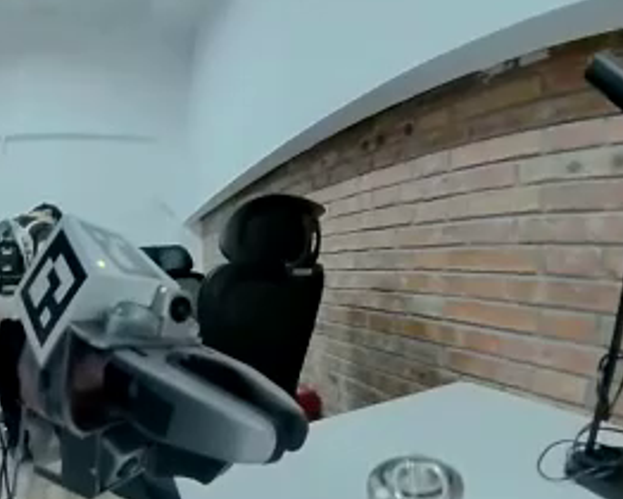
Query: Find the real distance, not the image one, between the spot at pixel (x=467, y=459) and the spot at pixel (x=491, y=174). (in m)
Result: Approximately 0.589 meters.
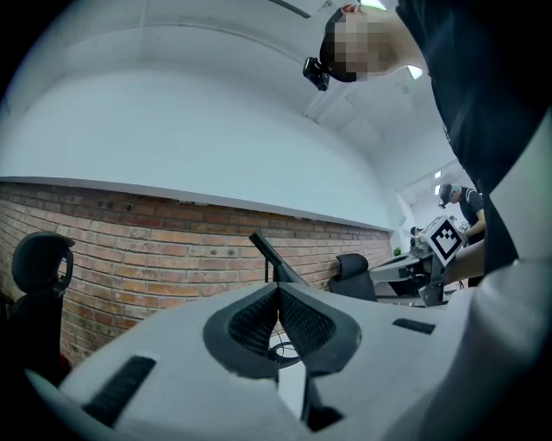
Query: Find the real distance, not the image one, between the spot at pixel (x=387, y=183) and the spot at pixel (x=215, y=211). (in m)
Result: Approximately 2.986 meters.
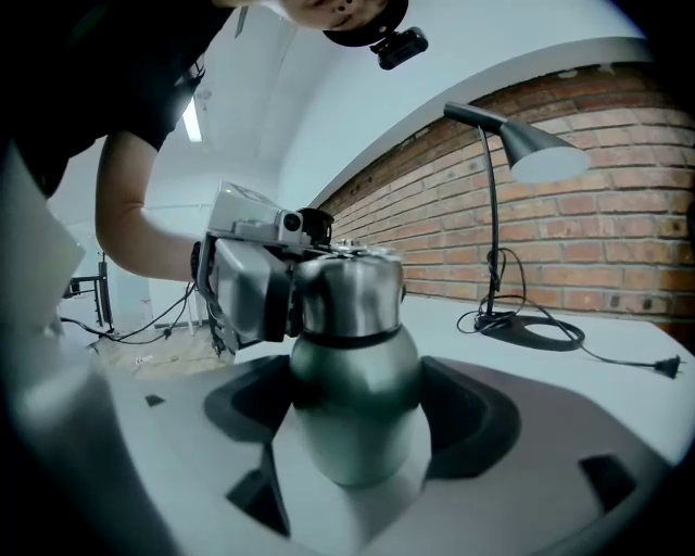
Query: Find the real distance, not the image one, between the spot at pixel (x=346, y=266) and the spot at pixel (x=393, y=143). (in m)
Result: Approximately 0.821 meters.
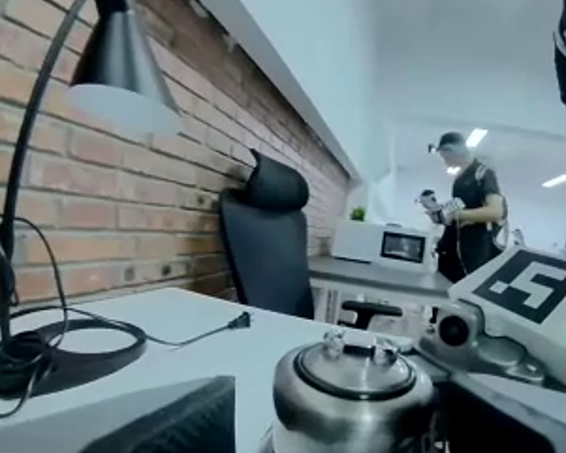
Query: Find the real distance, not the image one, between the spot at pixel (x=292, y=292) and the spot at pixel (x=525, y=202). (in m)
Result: Approximately 3.470 meters.
